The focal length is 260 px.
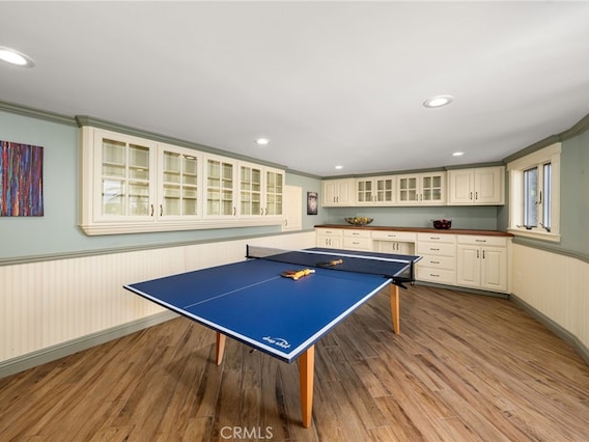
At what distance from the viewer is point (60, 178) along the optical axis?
2278mm

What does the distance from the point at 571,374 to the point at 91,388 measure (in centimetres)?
383

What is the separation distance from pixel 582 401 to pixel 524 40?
2404 millimetres

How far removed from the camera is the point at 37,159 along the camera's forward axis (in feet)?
7.03

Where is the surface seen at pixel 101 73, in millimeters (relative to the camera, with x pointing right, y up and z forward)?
(-1225, 934, 1573)

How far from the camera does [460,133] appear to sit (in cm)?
285

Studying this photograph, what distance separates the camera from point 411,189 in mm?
5241

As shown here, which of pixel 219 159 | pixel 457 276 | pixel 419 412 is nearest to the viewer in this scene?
pixel 419 412

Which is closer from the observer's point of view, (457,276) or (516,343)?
(516,343)

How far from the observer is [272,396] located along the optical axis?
184 centimetres

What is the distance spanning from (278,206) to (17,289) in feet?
11.2

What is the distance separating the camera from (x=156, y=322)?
9.85ft

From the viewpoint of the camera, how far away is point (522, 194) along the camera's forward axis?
161 inches

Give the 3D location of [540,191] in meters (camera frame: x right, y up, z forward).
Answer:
(3.24, 0.39, 3.49)

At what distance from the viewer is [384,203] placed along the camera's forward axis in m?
5.52

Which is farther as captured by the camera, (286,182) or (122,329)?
(286,182)

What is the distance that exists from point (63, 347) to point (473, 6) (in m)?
3.72

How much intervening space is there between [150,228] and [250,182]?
1.75 meters

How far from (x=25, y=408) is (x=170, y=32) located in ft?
8.40

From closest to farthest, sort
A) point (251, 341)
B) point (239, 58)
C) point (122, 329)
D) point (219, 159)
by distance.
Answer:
point (251, 341) → point (239, 58) → point (122, 329) → point (219, 159)

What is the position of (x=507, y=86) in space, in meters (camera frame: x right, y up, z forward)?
(1.44, 0.91, 1.79)

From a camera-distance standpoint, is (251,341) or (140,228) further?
(140,228)

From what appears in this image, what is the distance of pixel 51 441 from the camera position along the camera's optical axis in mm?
1440
